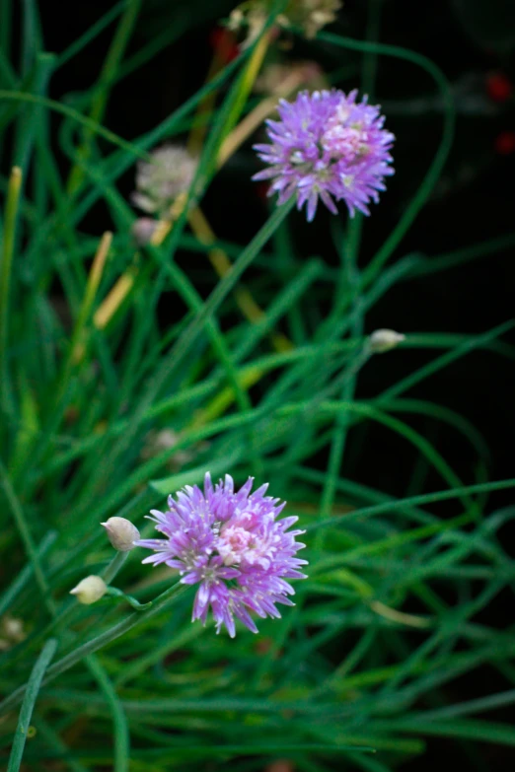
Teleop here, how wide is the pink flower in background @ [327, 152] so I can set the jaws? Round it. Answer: about 3 cm
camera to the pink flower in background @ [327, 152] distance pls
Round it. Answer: about 27 cm
